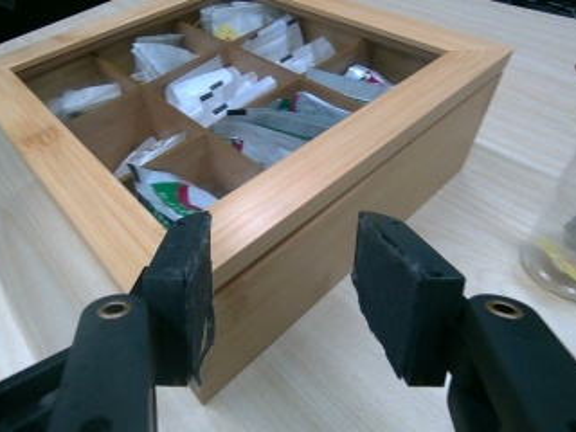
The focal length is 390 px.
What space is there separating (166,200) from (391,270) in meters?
0.12

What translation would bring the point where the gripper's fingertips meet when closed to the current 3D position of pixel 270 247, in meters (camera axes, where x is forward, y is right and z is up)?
(0.038, -0.004, -0.004)

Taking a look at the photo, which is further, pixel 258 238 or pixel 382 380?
pixel 382 380

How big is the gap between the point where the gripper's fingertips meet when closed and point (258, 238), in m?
0.02

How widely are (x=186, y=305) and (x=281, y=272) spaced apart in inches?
3.82

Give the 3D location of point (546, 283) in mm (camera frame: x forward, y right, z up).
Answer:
(220, 136, -36)

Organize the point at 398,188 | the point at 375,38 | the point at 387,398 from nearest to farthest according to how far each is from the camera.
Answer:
the point at 387,398
the point at 398,188
the point at 375,38

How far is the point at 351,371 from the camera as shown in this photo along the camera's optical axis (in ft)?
0.64

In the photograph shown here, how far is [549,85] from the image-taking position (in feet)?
1.15

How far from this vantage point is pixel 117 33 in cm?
26.1

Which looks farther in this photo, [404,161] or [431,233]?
[431,233]

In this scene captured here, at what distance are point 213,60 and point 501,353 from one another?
250mm

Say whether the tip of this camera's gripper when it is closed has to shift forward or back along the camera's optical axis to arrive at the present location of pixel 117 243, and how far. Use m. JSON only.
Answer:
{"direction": "forward", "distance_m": 0.019}

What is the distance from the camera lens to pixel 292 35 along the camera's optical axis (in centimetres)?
29.0

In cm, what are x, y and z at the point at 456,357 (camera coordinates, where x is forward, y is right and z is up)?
(7.3, 3.0, -2.6)

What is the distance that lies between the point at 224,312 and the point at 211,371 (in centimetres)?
4.0

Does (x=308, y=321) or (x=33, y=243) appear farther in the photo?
(x=33, y=243)

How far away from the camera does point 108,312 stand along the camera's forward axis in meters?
0.07

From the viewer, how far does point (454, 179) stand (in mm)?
280

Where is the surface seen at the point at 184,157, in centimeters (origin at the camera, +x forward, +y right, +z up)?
(19.6, -5.3, 3.0)

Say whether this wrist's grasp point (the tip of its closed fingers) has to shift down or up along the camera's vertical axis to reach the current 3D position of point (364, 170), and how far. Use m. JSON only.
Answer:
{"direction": "up", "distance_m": 0.028}

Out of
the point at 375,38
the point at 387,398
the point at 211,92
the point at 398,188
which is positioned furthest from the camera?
the point at 375,38

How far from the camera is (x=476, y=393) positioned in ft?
0.23

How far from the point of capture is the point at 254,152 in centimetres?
19.9

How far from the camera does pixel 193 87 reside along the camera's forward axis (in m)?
0.25

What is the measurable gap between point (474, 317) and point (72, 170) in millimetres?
156

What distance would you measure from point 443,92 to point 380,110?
3.6cm
